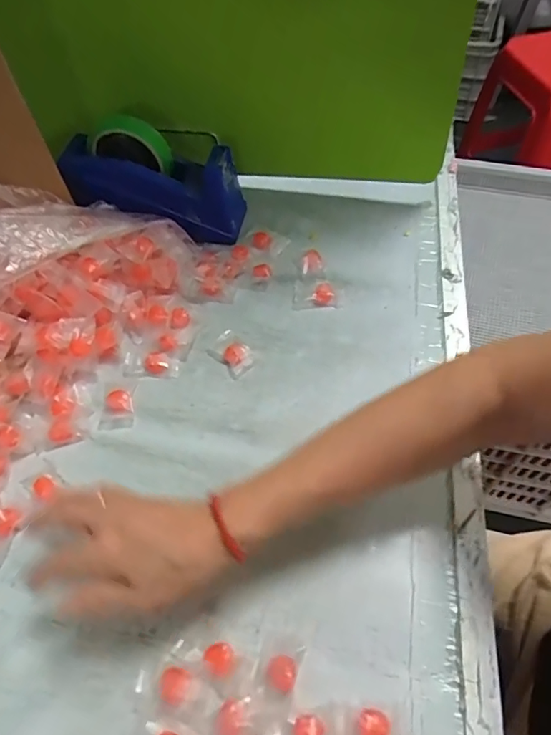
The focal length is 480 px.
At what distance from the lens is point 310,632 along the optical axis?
1.173 ft

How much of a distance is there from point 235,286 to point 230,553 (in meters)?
0.329

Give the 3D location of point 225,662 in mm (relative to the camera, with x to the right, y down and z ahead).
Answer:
(-36, 212, 348)

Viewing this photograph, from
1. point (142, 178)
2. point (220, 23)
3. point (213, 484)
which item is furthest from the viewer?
point (142, 178)

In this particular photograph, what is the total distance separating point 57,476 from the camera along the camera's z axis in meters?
0.443

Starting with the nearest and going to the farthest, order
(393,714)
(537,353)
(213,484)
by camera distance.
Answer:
(537,353) < (393,714) < (213,484)

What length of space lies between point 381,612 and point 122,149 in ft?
1.746

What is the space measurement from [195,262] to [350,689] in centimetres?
43.9

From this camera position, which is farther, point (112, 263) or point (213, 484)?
point (112, 263)

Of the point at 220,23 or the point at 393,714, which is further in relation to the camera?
the point at 220,23

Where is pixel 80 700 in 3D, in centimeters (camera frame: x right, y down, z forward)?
(-14.0, 23.8, 34.6)

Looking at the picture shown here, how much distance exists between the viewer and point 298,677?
34.1cm

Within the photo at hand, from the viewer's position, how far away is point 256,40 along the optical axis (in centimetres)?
47.8

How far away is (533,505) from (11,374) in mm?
1030

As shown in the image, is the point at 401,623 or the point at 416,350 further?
the point at 416,350

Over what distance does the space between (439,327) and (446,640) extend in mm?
294

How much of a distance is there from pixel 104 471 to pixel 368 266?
14.29 inches

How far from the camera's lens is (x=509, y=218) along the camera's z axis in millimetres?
1023

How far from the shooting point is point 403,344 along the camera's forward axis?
0.498m

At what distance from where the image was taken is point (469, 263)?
99.6cm

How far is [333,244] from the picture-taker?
0.578 m

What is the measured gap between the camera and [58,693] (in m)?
0.349

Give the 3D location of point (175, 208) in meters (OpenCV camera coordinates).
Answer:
(-0.118, -0.188, 0.574)
